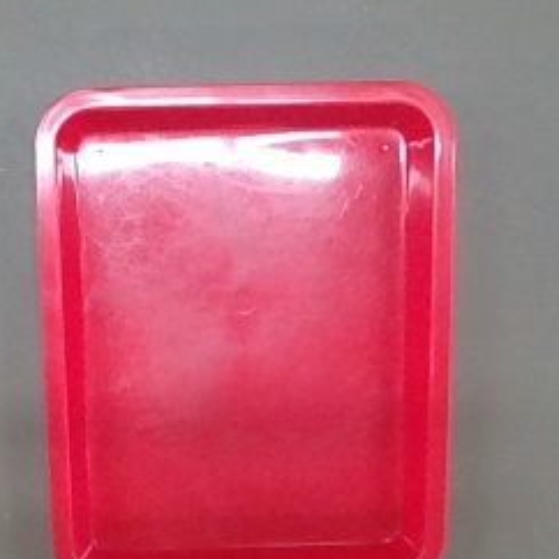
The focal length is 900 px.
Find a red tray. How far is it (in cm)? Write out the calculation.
Location: (248, 239)
Edge pixels: (45, 344), (449, 335)
Size in pixels = √((449 - 45)² + (344 - 335)²) = 404 px
Real size ≈ 26.3 cm
Distance from the camera = focal length × real size / size in pixels = 900 × 26.3 / 404 = 58.6 cm
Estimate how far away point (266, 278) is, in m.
0.60
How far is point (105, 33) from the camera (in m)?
0.57
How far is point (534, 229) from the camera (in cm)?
59.5
